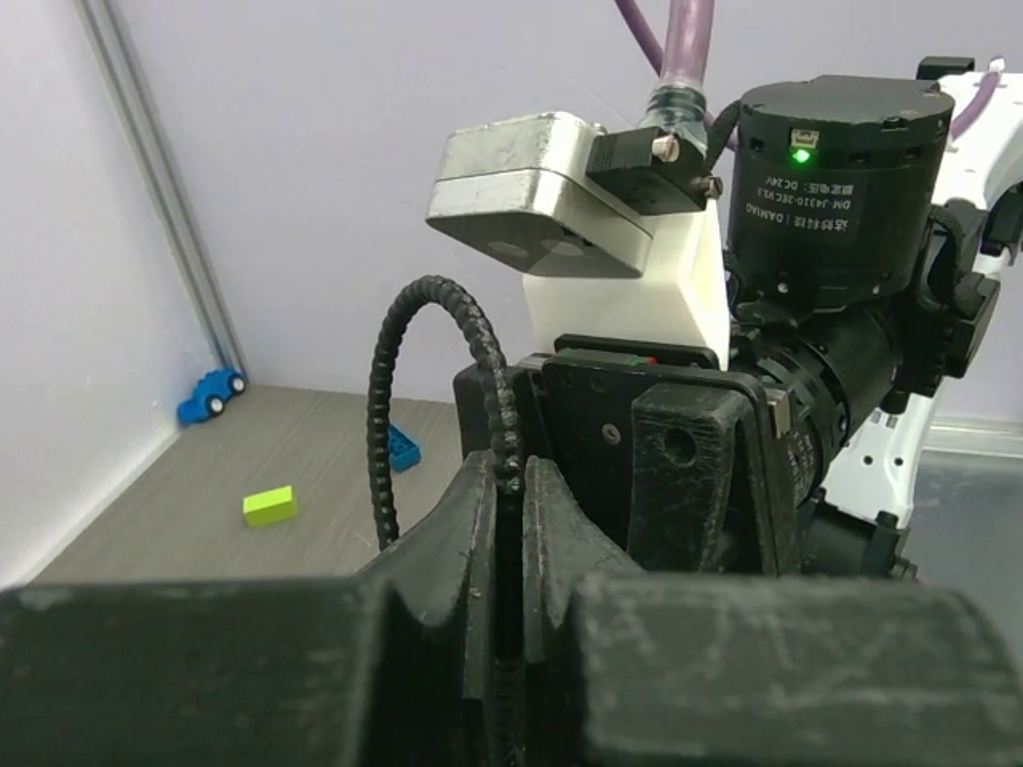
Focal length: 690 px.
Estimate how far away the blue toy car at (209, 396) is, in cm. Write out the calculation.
True size ≈ 9.8 cm
Endpoints: (181, 423), (238, 371)
Size in pixels = √((238 − 181)² + (423 − 371)²) = 77 px
Distance from the camera = focal length × true size ÷ size in pixels = 690 × 9.8 ÷ 77 = 87.8 cm
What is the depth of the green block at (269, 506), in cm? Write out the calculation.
True size ≈ 5.5 cm
Endpoints: (243, 514), (296, 500)
Size in pixels = √((296 − 243)² + (514 − 500)²) = 55 px
Distance from the camera = focal length × true size ÷ size in pixels = 690 × 5.5 ÷ 55 = 69.0 cm
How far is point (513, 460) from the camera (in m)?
0.12
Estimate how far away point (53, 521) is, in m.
0.74
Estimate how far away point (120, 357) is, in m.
0.82
